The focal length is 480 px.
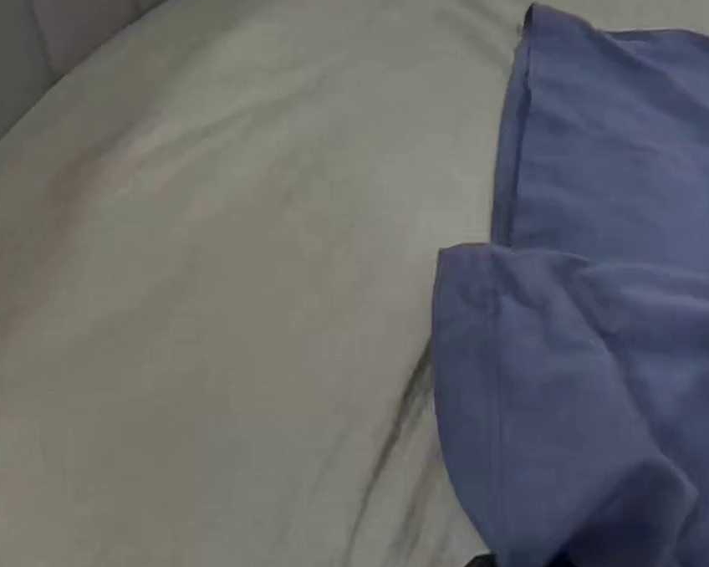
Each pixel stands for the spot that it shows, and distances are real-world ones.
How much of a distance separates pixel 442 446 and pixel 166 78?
12.71 inches

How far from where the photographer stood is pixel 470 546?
109 mm

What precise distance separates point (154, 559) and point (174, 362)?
0.215 ft

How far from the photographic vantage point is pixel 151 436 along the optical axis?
14.7cm

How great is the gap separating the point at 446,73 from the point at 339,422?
21.2 centimetres

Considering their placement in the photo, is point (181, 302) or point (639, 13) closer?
point (181, 302)

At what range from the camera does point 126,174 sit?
0.247 m

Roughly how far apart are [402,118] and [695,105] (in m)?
0.172

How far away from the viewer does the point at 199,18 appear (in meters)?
0.413

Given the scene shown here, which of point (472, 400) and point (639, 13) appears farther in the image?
point (639, 13)

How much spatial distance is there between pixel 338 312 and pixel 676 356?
4.63 inches

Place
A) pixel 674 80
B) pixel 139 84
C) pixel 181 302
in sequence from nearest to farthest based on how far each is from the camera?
pixel 181 302
pixel 674 80
pixel 139 84

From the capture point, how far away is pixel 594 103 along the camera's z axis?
22.6 cm

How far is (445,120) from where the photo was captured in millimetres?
228

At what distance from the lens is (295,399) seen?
14.6 cm

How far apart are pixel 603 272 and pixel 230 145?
19.0 cm

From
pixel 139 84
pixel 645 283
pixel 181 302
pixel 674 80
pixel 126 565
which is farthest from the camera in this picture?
pixel 139 84

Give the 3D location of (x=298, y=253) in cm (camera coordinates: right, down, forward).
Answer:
(-2.1, -1.1, 18.4)

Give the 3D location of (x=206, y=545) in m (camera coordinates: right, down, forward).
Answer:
(-0.047, 0.071, 0.122)

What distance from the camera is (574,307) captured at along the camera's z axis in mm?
146

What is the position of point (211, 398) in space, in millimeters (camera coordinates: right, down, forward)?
(-48, 35, 152)

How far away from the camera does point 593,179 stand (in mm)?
189
